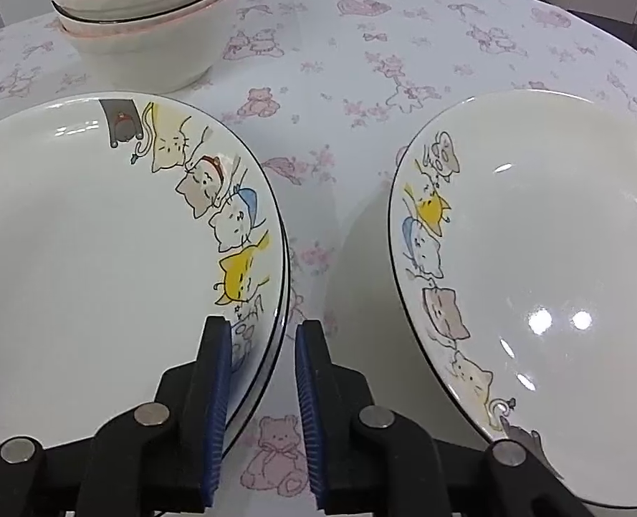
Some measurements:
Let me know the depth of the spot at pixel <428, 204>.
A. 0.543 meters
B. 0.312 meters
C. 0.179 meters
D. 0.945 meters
C

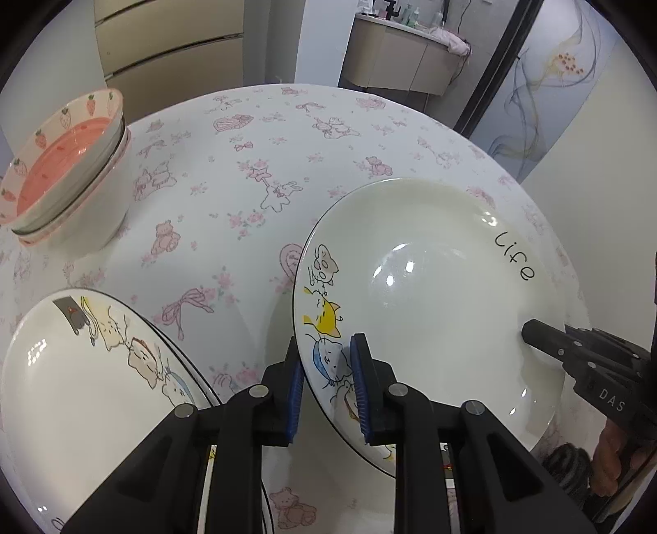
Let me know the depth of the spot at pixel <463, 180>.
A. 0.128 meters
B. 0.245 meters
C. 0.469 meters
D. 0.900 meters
B

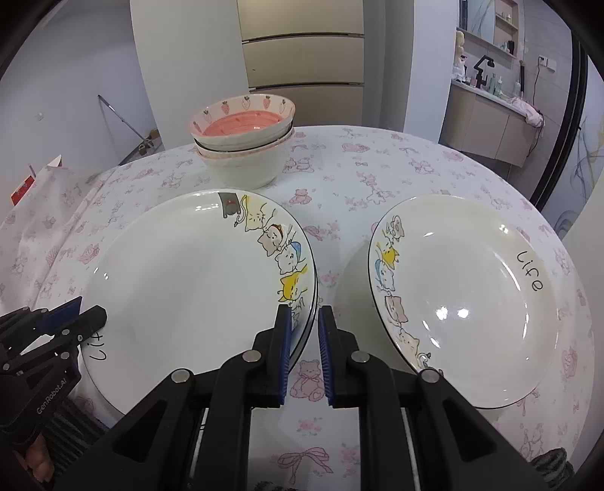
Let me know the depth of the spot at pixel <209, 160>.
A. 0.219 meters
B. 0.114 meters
A

